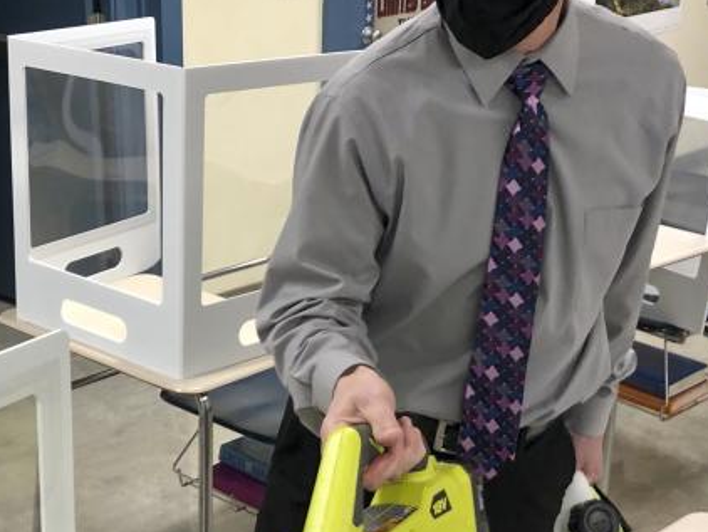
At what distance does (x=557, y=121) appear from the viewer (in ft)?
4.96

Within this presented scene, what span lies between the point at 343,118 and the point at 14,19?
297cm

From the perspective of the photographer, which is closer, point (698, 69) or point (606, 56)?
point (606, 56)

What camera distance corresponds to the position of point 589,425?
1.71 metres

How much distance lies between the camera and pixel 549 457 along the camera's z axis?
1.65 m

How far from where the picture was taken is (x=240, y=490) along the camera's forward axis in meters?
2.68

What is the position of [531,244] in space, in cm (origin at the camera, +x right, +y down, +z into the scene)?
(20, -2, 147)

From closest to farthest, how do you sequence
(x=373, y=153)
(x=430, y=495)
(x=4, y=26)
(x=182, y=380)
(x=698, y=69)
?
(x=430, y=495), (x=373, y=153), (x=182, y=380), (x=4, y=26), (x=698, y=69)

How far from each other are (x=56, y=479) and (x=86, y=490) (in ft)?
6.99

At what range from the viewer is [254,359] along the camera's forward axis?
7.92 ft

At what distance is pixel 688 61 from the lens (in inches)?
245

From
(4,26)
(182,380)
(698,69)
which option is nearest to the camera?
(182,380)

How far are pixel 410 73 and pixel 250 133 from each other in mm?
1362

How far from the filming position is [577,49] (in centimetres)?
153

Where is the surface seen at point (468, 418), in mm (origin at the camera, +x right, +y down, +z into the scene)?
(134, 180, 1514)

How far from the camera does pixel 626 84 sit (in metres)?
1.57

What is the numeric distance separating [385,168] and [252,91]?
1.02 meters

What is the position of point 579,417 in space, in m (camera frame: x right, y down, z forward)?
(0.30, 0.20, 1.71)

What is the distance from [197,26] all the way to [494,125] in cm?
273

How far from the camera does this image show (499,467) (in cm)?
156

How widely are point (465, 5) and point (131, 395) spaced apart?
2.54 m

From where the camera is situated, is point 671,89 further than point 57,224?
No

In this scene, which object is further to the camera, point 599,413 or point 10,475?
point 599,413
